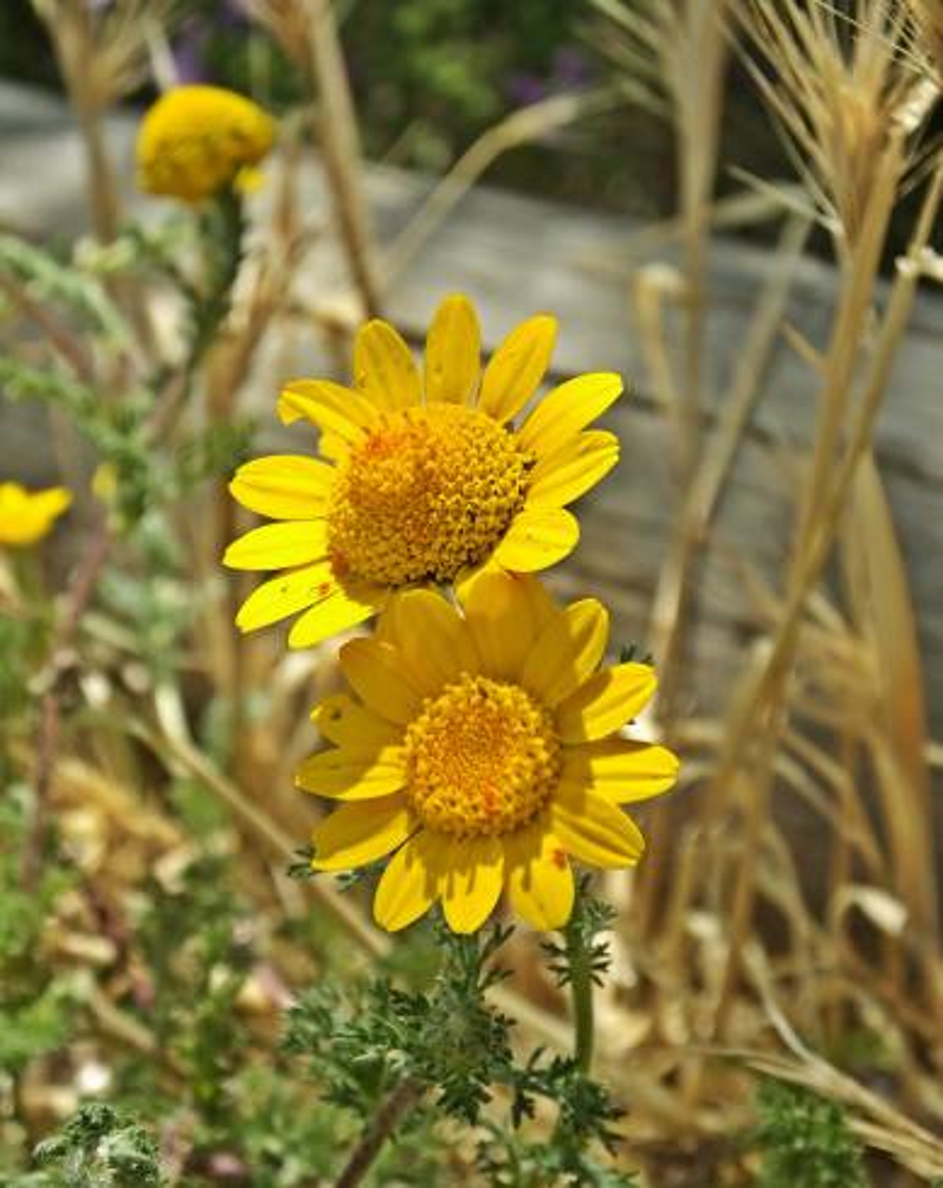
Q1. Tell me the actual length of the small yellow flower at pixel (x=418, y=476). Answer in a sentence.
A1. Based on the photo, the length of the small yellow flower at pixel (x=418, y=476) is estimated at 0.037 metres.

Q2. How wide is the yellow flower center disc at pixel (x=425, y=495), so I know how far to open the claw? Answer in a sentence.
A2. The true width of the yellow flower center disc at pixel (x=425, y=495) is 0.019 metres.

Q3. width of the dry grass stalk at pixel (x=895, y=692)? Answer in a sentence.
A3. To grasp the dry grass stalk at pixel (x=895, y=692), the gripper must open about 0.005 metres.

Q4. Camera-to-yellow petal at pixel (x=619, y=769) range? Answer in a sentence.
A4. The distance from the camera to the yellow petal at pixel (x=619, y=769) is 0.218 metres.

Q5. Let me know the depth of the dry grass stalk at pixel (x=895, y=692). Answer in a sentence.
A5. The camera is separated from the dry grass stalk at pixel (x=895, y=692) by 0.309 metres.

